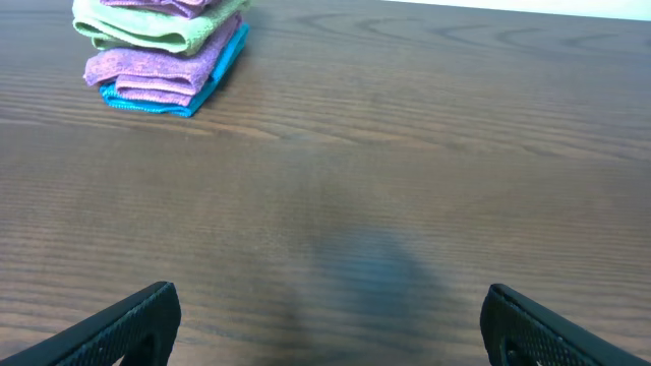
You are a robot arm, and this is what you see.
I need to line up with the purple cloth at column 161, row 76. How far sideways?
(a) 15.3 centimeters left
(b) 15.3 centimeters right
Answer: (a)
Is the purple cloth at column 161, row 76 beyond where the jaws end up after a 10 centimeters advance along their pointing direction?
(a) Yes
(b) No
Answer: (a)
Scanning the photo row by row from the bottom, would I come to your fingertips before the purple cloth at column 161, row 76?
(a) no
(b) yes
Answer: (b)
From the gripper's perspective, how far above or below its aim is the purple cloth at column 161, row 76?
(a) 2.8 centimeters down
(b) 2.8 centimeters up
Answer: (b)
